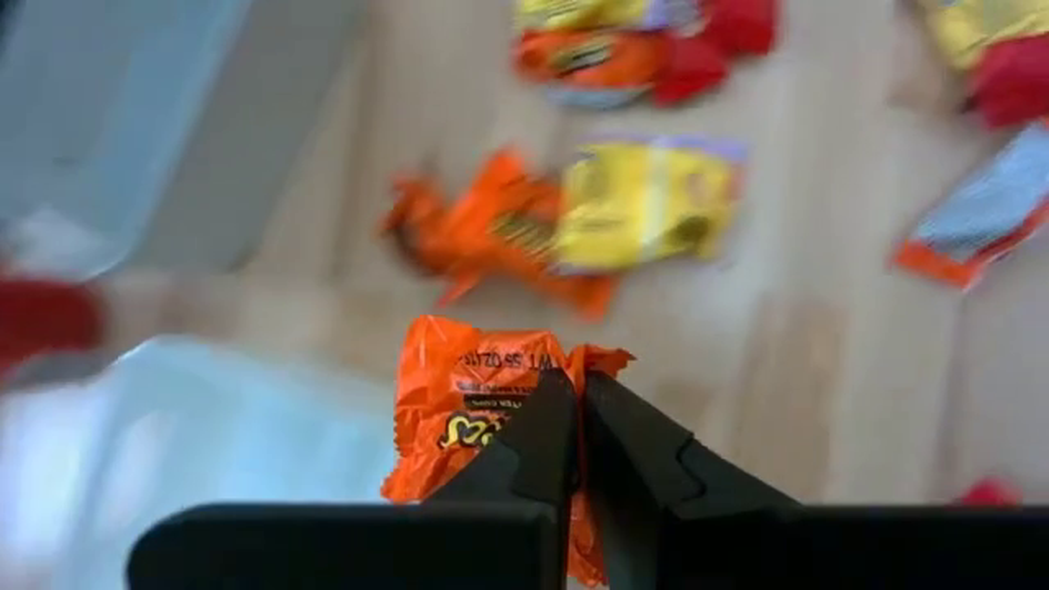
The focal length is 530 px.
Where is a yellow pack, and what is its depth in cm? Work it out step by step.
Position in the image: (649, 204)
Opposite edges: (563, 204), (736, 204)
Apparent span = 736 - 563 = 173 px
Physical span: about 8.1 cm
Distance = focal length * physical span / apparent span = 530 * 8.1 / 173 = 24.8 cm
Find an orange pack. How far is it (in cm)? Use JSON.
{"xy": [467, 374], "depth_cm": 10.7}
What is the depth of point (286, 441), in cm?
28.6
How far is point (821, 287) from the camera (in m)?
0.243
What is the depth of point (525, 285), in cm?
26.7
